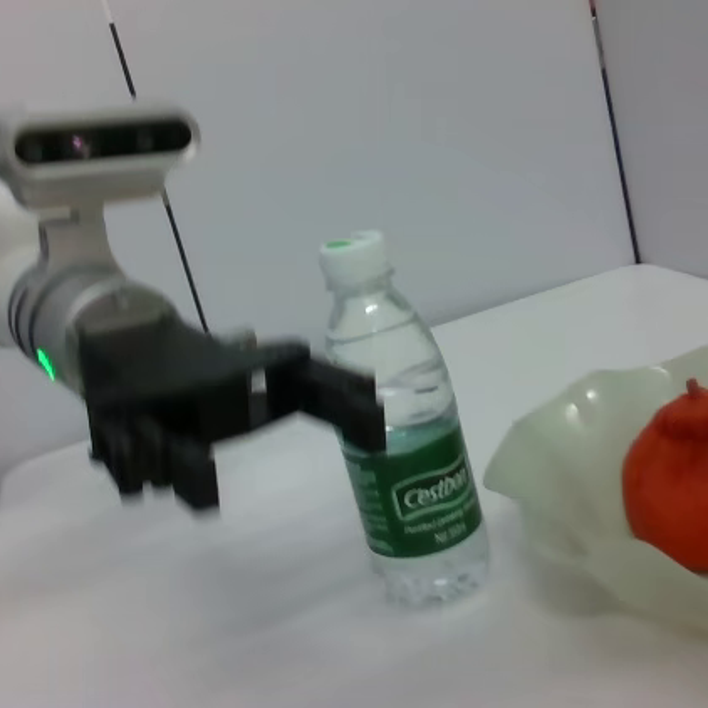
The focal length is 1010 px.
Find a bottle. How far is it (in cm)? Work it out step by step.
Position in the image: (415, 494)
Opposite edges: (354, 236), (440, 601)
Size in the image = √((440 − 354)² + (601 − 236)²) = 375 px
True size ≈ 17.9 cm
Depth = focal length × true size / size in the image = 1010 × 17.9 / 375 = 48.2 cm
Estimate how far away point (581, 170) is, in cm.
92.2
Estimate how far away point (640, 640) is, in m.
0.427
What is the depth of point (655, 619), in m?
0.437
